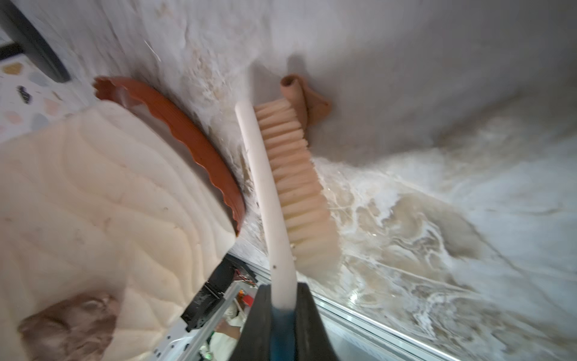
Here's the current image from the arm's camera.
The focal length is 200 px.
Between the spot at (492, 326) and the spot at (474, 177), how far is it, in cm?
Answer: 10.6 cm or so.
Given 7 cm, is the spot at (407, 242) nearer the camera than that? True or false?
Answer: False
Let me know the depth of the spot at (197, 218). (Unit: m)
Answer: It's about 0.171 m away.
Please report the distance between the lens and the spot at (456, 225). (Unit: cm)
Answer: About 9.3 cm from the camera.
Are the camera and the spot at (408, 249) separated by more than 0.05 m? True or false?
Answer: True
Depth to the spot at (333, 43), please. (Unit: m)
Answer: The camera is 0.076 m from the spot at (333, 43).
